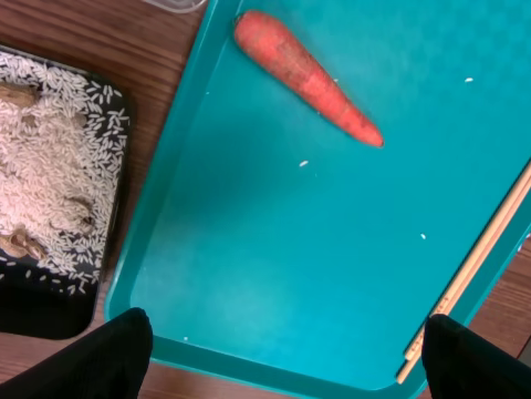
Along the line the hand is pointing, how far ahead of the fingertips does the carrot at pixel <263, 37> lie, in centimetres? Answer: ~16.7 centimetres.
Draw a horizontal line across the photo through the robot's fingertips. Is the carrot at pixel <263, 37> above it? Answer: Yes.
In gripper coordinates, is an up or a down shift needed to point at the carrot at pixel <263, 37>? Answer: Up.
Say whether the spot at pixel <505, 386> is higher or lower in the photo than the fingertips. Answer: Lower.
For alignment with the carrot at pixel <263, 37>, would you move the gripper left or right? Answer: Left.
